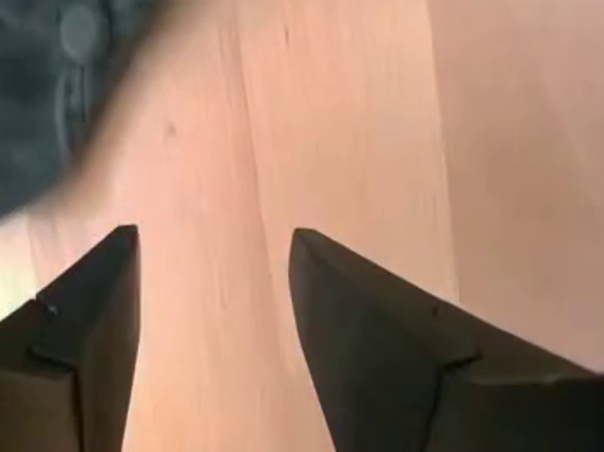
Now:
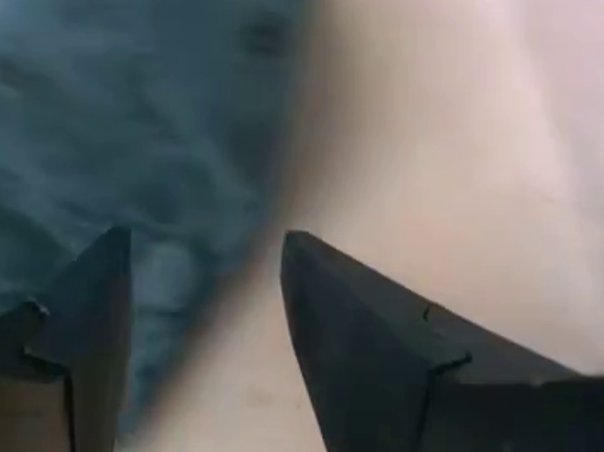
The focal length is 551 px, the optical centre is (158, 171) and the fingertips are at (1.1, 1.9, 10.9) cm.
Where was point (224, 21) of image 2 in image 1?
out of view
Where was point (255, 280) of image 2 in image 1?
[159, 32]
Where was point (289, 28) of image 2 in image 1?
out of view
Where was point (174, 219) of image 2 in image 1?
out of view
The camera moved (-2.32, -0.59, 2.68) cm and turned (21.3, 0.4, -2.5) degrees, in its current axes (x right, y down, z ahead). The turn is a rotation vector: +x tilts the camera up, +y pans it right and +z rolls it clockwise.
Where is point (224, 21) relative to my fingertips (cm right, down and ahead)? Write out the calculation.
Same point in image 1: out of view, so can't triangulate
Depth by eye ≈ 13.4 cm
Right of the camera = (x - centre x) * depth / focal length = (224 - 158) * 13.4 / 551 = 1.6 cm
Down from the camera = (y - centre y) * depth / focal length = (21 - 171) * 13.4 / 551 = -3.6 cm
From the fingertips = (right, down, depth) - fingertips = (1.6, -3.6, 13.4) - (1.1, 1.9, 10.9) = (0.5, -5.5, 2.5) cm
Would closing now pinch that exact spot? no
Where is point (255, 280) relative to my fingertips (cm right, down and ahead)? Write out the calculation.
Same point in image 1: (159, 32)
Lens distortion: small
With the camera's turn undone = (159, 32) rotated by (-21.3, -0.4, 2.5) degrees = (157, 240)
Disparity in x = 157 - 255 = -98 px
Pixels from centre = 157 - 158 = -1 px
Depth = (focal length * move right - pixels from centre * move ahead) / disparity = (551 * (-2.32) - (-1) * 2.68) / (-98) = (-1278.32 - (-2.68)) / (-98) = -1275.64 / (-98) = 13.0 cm
Right of the camera = (x - centre x) * depth / focal length = (255 - 158) * 13.0 / 551 = 2.3 cm
Down from the camera = (y - centre y) * depth / focal length = (280 - 171) * 13.0 / 551 = 2.6 cm
From the fingertips = (right, down, depth) - fingertips = (2.3, 2.6, 13.0) - (1.1, 1.9, 10.9) = (1.2, 0.7, 2.1) cm
Would closing now pinch that exact spot? no
